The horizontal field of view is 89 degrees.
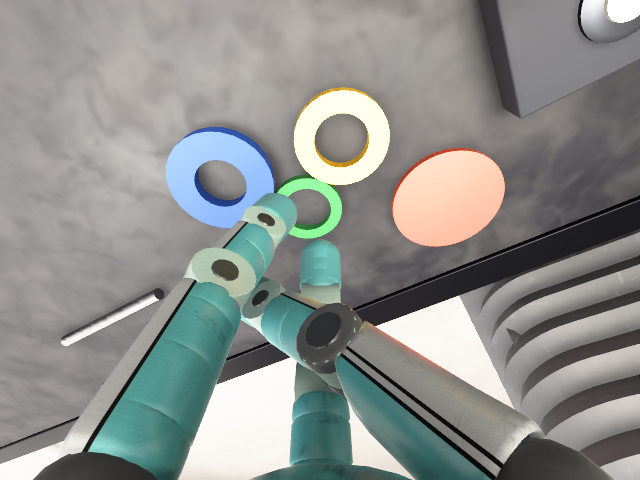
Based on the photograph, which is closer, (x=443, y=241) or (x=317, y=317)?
(x=317, y=317)

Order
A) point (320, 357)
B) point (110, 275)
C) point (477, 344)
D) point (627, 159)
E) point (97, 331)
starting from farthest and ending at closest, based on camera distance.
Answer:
1. point (477, 344)
2. point (97, 331)
3. point (110, 275)
4. point (627, 159)
5. point (320, 357)

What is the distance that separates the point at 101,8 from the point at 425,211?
0.286 m

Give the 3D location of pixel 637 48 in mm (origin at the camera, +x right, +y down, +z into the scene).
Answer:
(202, -122, 207)

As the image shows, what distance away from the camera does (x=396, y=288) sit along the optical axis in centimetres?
37.1

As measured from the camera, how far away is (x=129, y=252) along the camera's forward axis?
33.4cm

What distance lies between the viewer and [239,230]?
102mm

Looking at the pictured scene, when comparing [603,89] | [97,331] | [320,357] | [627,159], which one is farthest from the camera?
[97,331]

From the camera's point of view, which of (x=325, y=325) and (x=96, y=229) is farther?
(x=96, y=229)

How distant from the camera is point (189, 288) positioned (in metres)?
0.075

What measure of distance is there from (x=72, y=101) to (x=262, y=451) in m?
2.843

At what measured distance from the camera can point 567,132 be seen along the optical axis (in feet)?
0.876

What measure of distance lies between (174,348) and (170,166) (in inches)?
9.45

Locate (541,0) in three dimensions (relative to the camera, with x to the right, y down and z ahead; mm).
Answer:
(130, -141, 192)

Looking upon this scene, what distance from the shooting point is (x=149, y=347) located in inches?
2.36

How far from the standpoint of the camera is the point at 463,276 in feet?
1.164

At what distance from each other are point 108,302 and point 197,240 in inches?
5.94

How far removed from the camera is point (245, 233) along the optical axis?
0.102 meters

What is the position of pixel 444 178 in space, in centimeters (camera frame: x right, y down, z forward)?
(10.8, -5.3, 28.2)

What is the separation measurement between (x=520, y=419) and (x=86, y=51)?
30.8cm

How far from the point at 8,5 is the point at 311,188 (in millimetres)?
234

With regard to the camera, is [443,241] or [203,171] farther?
[443,241]

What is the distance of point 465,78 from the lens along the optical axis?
24.2 centimetres
